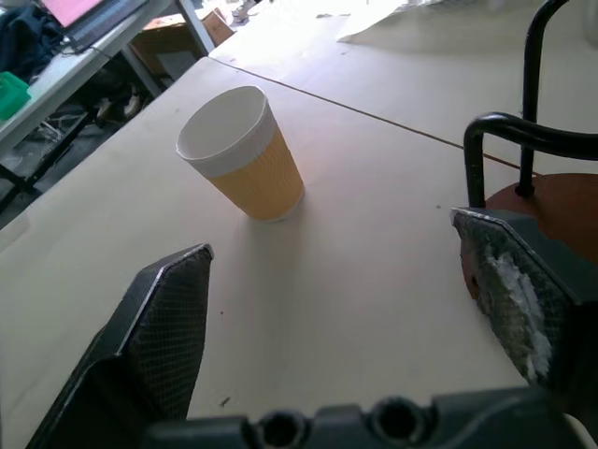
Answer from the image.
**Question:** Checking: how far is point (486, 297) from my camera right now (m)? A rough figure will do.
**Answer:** 0.08 m

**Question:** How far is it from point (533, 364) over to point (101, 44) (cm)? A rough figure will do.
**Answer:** 127 cm

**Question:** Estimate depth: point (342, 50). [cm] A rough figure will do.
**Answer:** 42 cm

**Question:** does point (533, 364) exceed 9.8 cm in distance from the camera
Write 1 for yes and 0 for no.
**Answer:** 0

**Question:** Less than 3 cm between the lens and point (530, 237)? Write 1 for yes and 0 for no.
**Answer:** 0

